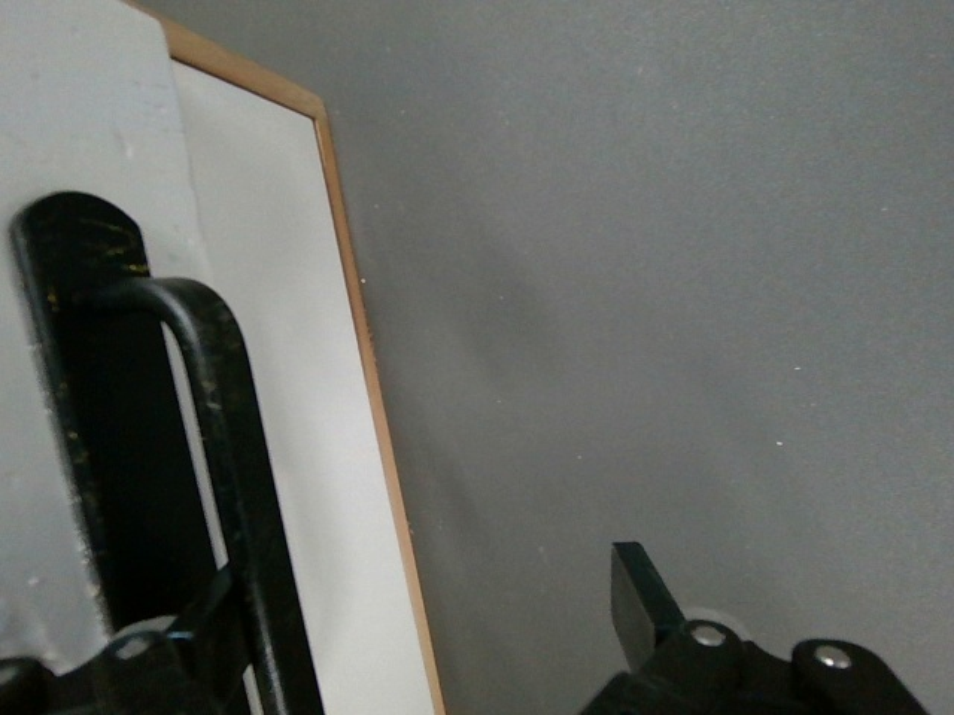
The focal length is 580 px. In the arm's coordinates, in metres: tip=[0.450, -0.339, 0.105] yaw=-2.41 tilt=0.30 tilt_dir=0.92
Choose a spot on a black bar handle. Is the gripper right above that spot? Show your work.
Black bar handle: at (224, 492)
Going straight down, the gripper lands at: (532, 460)
Offset right in the image ≈ -0.026 m
Offset up in the image ≈ 0.044 m, ignoring height (the point only appears below the landing spot because of the viewpoint)
Image right, in the arm's axes = (cos(yaw), sin(yaw)) = (cos(-2.41), sin(-2.41)) = (-0.744, -0.668)
Image up, in the arm's axes = (-sin(yaw), cos(yaw)) = (0.668, -0.744)
Move = offset right × image right + offset up × image up = -0.026 × (-0.744, -0.668) + 0.044 × (0.668, -0.744) = (0.049, -0.015) m
Goal = tip + move = (0.450, -0.339) + (0.049, -0.015) = (0.499, -0.354) m
Length of the move = √(0.049² + (-0.015)²) = 0.051 m
Lined up (within 0.02 m)? 0.051 ≥ 0.02, so no
